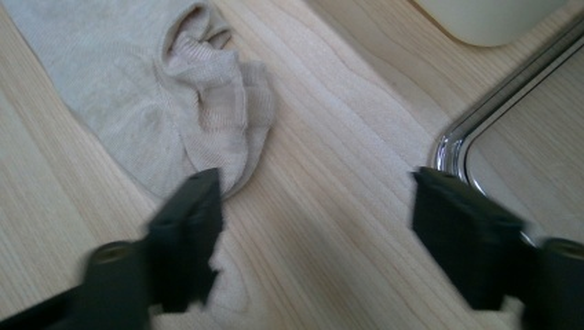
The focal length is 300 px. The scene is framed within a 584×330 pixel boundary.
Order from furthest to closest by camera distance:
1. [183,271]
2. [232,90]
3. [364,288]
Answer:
[232,90] > [364,288] > [183,271]

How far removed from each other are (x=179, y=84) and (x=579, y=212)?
19.6 cm

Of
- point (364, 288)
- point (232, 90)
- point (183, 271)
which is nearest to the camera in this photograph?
point (183, 271)

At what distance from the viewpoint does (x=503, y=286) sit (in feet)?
0.21

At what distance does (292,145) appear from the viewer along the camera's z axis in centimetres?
14.3

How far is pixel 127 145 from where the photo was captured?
143mm

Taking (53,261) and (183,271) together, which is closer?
(183,271)

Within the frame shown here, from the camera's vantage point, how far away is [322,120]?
14.5cm

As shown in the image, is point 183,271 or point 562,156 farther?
point 562,156

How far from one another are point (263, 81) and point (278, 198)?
5.9cm

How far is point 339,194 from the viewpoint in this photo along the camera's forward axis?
13.7cm

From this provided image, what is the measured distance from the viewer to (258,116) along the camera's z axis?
0.479 ft

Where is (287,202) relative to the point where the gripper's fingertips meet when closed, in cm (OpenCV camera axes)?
(-1.1, 1.1, 2.4)

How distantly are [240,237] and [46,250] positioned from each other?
0.287 feet

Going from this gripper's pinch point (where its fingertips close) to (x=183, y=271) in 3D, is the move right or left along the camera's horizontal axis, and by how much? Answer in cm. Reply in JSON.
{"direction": "left", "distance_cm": 3.2}

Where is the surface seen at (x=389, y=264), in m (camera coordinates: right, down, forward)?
(0.043, 0.044, 0.130)

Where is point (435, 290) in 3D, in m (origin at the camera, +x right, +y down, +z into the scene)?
(0.062, 0.054, 0.128)

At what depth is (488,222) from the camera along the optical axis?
0.206 feet

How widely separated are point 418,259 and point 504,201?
0.159ft

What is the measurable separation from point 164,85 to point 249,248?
0.09 m

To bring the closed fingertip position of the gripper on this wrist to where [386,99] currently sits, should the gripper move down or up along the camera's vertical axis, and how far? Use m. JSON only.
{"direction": "up", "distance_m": 0.039}

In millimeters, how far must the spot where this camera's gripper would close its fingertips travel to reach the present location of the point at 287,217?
31

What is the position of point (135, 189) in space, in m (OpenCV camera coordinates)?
(-0.072, 0.011, 0.139)

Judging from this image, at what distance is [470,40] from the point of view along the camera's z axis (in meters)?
0.15

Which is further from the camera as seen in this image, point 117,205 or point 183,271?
point 117,205

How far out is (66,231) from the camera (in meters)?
0.14

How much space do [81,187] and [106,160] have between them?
0.02 meters
